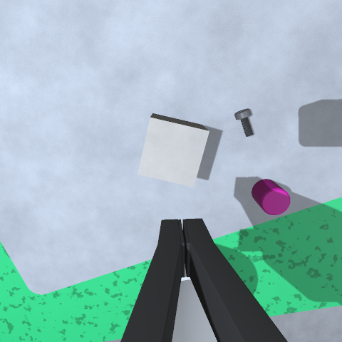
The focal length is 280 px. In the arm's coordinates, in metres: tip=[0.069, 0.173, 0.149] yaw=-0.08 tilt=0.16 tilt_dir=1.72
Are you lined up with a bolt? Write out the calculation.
Bolt: pixel (244, 120)
Spot straight below the gripper: (174, 168)
Offset right in the picture ≈ 0.071 m
Offset up in the picture ≈ 0.036 m
Picture right, in the arm's axes = (cos(yaw), sin(yaw)) = (cos(-0.08), sin(-0.08)) = (0.997, -0.080)
Picture up, in the arm's axes = (-sin(yaw), cos(yaw)) = (0.080, 0.997)
Move = offset right × picture right + offset up × picture up = 0.071 × (0.997, -0.080) + 0.036 × (0.080, 0.997) = (0.074, 0.030) m
New position = tip + move = (0.069, 0.173) + (0.074, 0.030) = (0.143, 0.203) m
Distance to move = √(0.074² + 0.030²) = 0.080 m
Lined up (within 0.02 m)? 0.080 ≥ 0.02, so no
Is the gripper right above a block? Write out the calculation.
Block: pixel (173, 150)
Spot straight below the gripper: (174, 168)
Offset right in the picture ≈ 0.000 m
Offset up in the picture ≈ 0.017 m
Picture right, in the arm's axes = (cos(yaw), sin(yaw)) = (cos(-0.08), sin(-0.08)) = (0.997, -0.080)
Picture up, in the arm's axes = (-sin(yaw), cos(yaw)) = (0.080, 0.997)
Move = offset right × picture right + offset up × picture up = 0.000 × (0.997, -0.080) + 0.017 × (0.080, 0.997) = (0.001, 0.017) m
New position = tip + move = (0.069, 0.173) + (0.001, 0.017) = (0.070, 0.190) m
Distance to move = √(0.001² + 0.017²) = 0.017 m
Lined up (within 0.02 m)? 0.017 < 0.02, so yes
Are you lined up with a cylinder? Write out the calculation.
Cylinder: pixel (271, 197)
Spot straight below the gripper: (174, 168)
Offset right in the picture ≈ 0.094 m
Offset up in the picture ≈ -0.037 m
Picture right, in the arm's axes = (cos(yaw), sin(yaw)) = (cos(-0.08), sin(-0.08)) = (0.997, -0.080)
Picture up, in the arm's axes = (-sin(yaw), cos(yaw)) = (0.080, 0.997)
Move = offset right × picture right + offset up × picture up = 0.094 × (0.997, -0.080) + (-0.037) × (0.080, 0.997) = (0.091, -0.044) m
New position = tip + move = (0.069, 0.173) + (0.091, -0.044) = (0.160, 0.129) m
Distance to move = √(0.091² + (-0.044)²) = 0.101 m
Lined up (within 0.02 m)? 0.101 ≥ 0.02, so no
